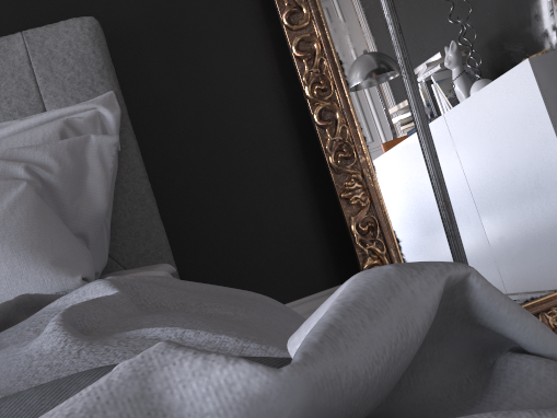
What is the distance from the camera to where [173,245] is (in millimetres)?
2883

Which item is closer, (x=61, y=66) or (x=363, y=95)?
(x=61, y=66)

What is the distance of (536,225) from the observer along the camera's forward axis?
9.62 ft

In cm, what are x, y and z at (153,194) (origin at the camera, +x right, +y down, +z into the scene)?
(-37, -4, 287)

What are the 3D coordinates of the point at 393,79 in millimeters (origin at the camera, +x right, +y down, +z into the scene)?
(341, -385, 2866)

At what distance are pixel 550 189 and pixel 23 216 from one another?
1.62 m

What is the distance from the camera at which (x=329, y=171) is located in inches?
111

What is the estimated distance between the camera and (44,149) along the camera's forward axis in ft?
7.48

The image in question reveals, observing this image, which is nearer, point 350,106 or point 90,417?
point 90,417

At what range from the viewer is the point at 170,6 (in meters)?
2.86

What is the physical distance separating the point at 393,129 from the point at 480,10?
0.47 meters

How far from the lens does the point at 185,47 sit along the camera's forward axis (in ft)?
9.42

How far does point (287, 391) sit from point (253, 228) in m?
2.35

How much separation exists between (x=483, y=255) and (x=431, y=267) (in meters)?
2.25

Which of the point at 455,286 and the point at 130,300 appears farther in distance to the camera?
the point at 130,300

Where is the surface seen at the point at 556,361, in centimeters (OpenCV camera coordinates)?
(21, 11, 71)

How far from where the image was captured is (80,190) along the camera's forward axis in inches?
90.9

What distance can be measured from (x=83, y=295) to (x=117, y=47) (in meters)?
1.36

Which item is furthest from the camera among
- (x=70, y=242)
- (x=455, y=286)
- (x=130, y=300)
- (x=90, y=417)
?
(x=70, y=242)

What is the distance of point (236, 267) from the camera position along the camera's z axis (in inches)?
115

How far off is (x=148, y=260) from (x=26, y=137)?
482mm

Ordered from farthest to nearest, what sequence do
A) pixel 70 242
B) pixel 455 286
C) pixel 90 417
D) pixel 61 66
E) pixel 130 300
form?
1. pixel 61 66
2. pixel 70 242
3. pixel 130 300
4. pixel 455 286
5. pixel 90 417

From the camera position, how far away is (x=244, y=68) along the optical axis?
2.91 m
